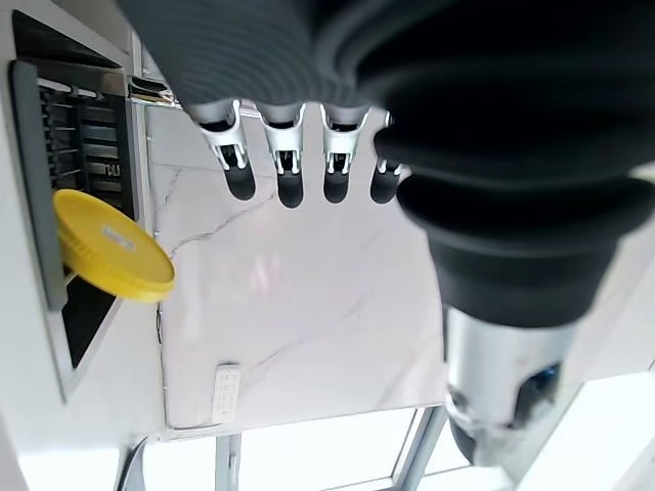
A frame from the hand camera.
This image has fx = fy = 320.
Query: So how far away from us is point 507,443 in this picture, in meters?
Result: 0.073 m.
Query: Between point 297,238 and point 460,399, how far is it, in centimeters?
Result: 75.3 cm.
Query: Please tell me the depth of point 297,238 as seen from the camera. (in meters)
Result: 0.810 m.
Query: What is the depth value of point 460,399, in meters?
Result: 0.074 m.
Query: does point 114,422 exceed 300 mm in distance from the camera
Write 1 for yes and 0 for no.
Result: 1
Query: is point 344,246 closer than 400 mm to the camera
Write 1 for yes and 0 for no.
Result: 0
